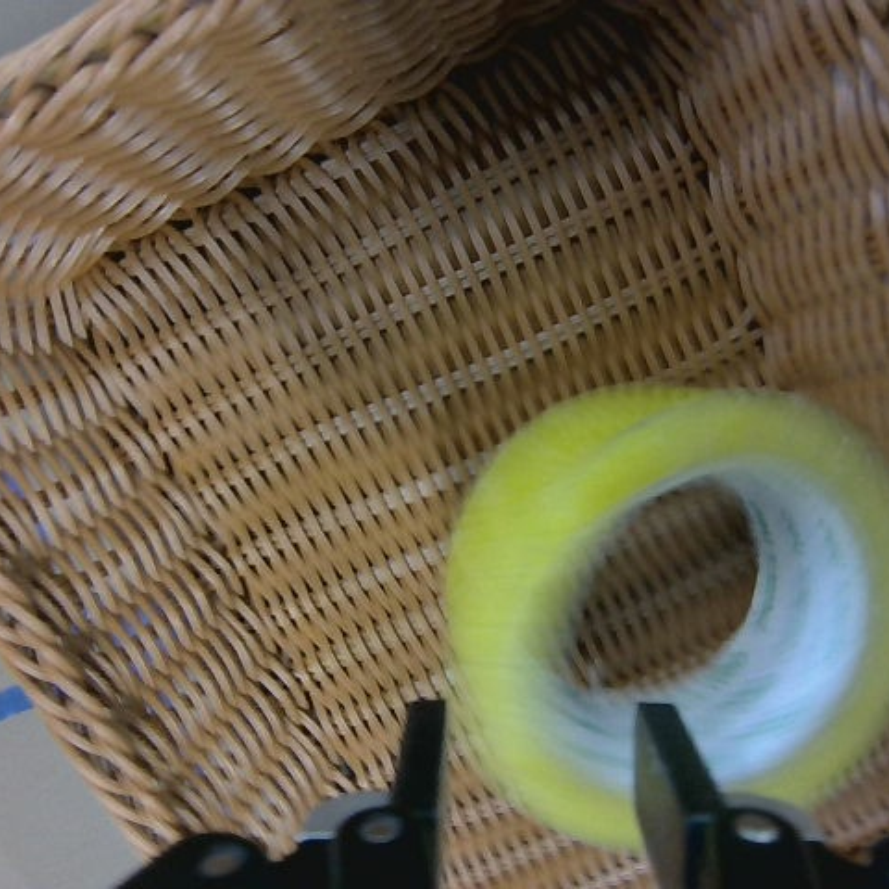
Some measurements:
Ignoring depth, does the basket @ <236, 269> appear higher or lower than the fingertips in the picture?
Higher
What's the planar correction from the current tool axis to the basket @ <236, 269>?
Left: 79 millimeters and up: 98 millimeters
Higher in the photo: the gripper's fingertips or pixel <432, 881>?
The gripper's fingertips
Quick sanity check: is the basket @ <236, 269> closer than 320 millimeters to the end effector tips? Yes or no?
Yes
